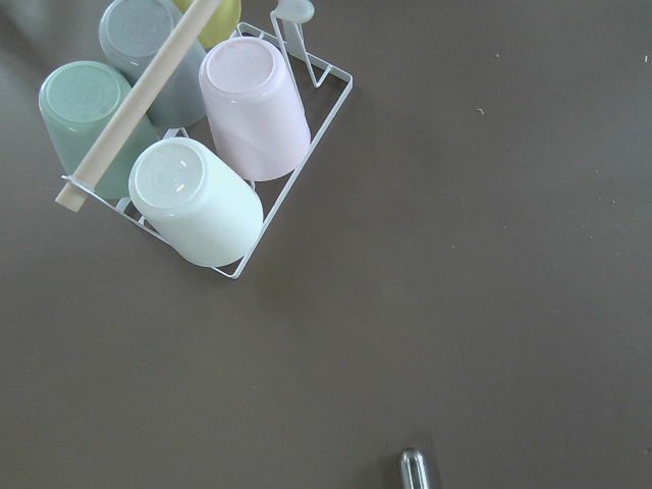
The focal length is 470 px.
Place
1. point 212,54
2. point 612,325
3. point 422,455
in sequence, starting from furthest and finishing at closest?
point 612,325
point 422,455
point 212,54

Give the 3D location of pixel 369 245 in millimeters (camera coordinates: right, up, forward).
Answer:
(40, 2, 440)

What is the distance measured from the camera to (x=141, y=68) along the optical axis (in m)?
0.311

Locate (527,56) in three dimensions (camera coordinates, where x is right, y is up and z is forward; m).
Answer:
(0.200, 0.190, 0.472)

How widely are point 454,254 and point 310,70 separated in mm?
217

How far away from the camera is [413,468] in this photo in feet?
1.268

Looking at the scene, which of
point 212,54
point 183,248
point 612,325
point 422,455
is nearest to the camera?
point 212,54

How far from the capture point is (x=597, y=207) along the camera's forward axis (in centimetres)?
44.1

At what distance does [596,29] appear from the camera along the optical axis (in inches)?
18.73

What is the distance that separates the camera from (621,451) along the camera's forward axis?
0.399 metres

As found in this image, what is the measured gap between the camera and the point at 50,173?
1.521 ft

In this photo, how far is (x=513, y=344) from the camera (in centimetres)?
41.9

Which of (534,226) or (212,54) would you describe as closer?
(212,54)

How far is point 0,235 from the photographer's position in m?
0.453

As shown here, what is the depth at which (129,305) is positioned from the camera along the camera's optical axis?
43.6cm

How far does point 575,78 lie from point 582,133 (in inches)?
2.29

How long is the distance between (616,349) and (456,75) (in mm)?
294

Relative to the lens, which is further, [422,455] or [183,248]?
[422,455]

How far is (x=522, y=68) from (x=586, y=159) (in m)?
0.109

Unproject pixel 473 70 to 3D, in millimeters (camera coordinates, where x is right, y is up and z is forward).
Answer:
(146, 176, 471)

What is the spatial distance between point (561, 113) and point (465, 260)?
0.577 ft

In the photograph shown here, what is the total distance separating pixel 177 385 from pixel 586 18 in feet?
1.754
